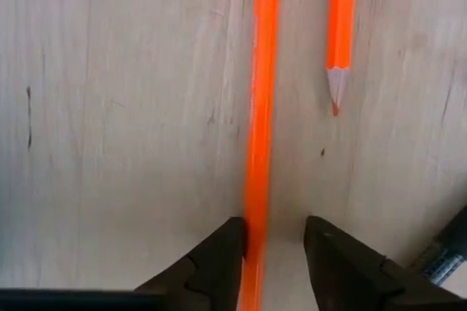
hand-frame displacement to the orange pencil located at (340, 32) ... Right: 0.018 m, then up: 0.064 m, then forward: 0.003 m
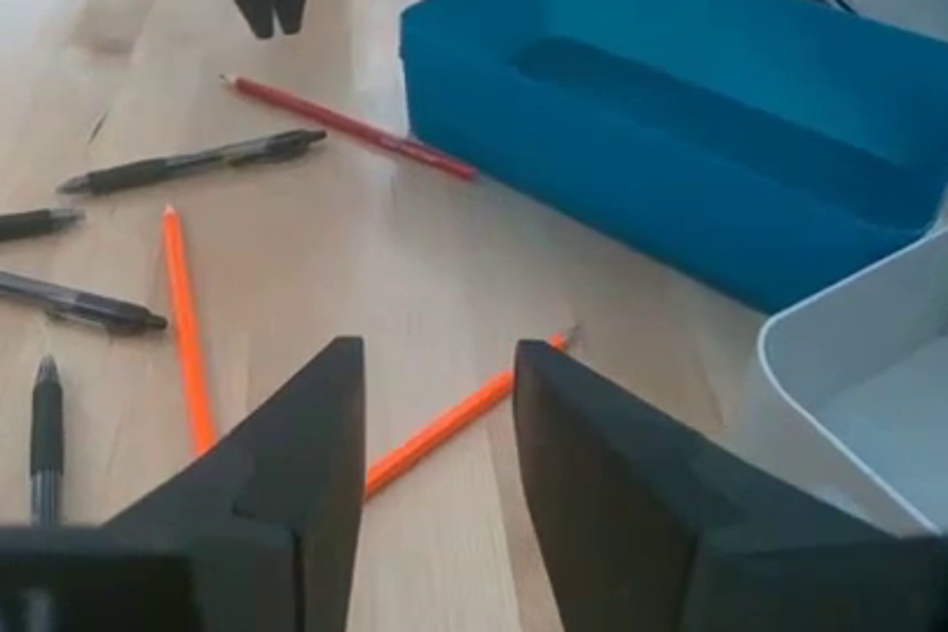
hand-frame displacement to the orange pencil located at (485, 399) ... Right: 0.037 m, then down: 0.098 m, then forward: 0.167 m
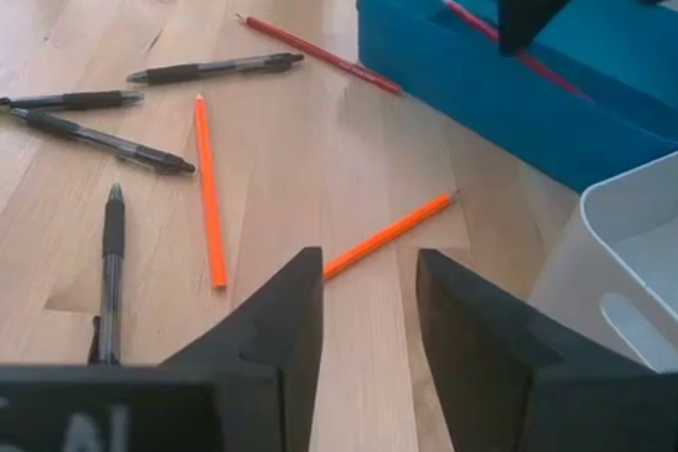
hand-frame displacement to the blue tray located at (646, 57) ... Right: 0.272 m, then up: 0.029 m, then forward: 0.332 m
